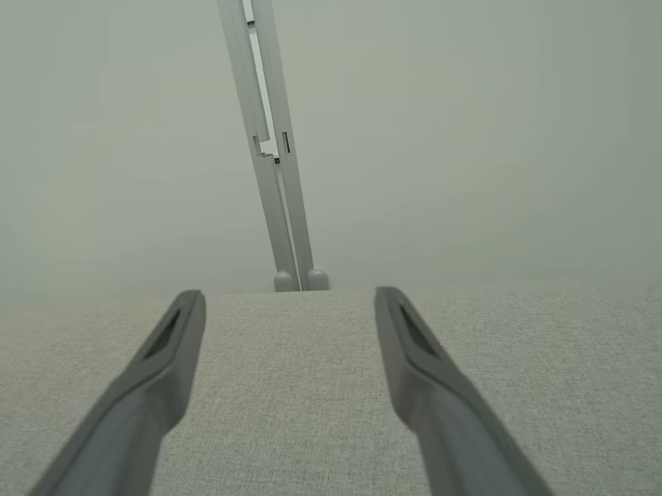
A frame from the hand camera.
what's the gap in depth from the surface at column 348, row 85 to the surface at column 111, row 245
[centimeters] No need to be exact. Answer: 16
Any idea how far the surface at column 348, row 85 is from the surface at column 191, row 185, in centimeters? No need to be exact. Answer: 33
From where this photo was taken, how far away is the surface at column 243, row 190, in centimeters? No need to be exact. Answer: 78
how far between the surface at column 342, row 274 and the surface at column 243, row 190
[centimeters] No need to be exact. Answer: 25
Please estimate how far the surface at column 111, row 245 lies from the surface at column 647, row 480. [centimeters] No need to be exact. Answer: 89
Depth of the surface at column 191, row 185 from the viewer, in centimeters? No need to be exact. Answer: 78
What's the depth of the surface at column 604, row 42 in this frame, in centimeters? No need to be exact. Answer: 63
